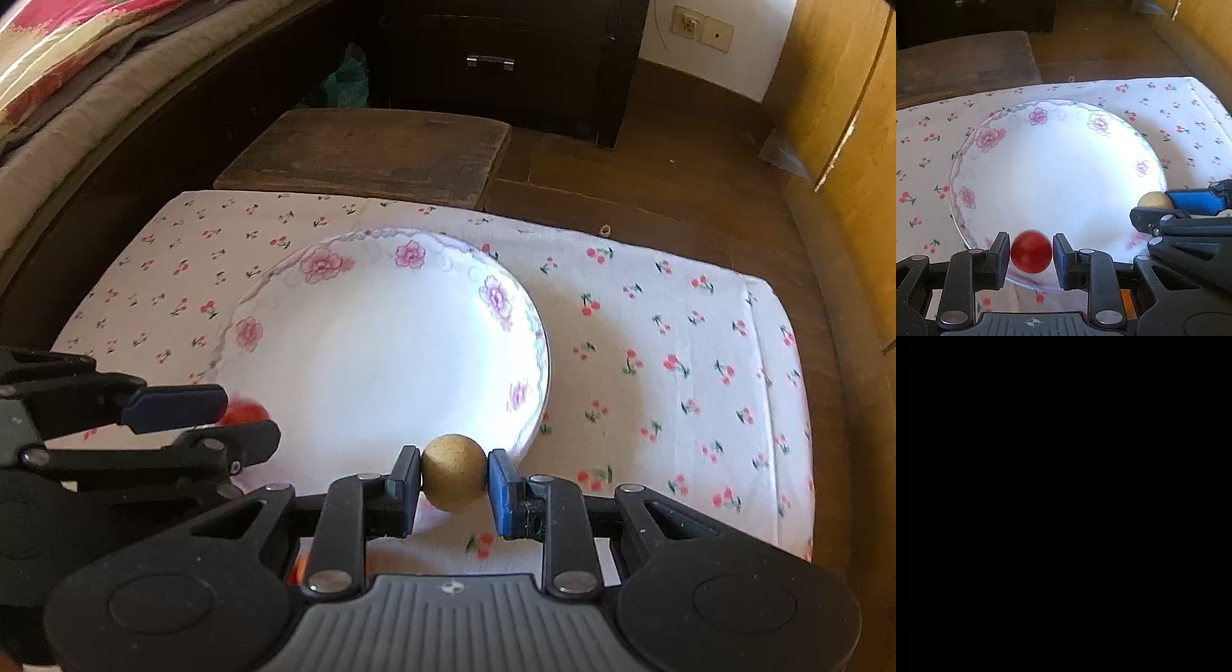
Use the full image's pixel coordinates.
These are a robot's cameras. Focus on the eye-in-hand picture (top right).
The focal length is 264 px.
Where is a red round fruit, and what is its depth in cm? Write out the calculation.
Pixel: (1031, 257)
Edge pixels: (1031, 230), (1031, 274)
Apparent span = 274 − 230 = 44 px
Real span ≈ 2.5 cm
Depth = focal length × real span ÷ apparent span = 264 × 2.5 ÷ 44 = 15.0 cm
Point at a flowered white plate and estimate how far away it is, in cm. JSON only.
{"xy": [1058, 166], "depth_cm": 25.4}
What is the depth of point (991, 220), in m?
0.22
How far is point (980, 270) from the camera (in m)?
0.11
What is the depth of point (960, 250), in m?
0.21
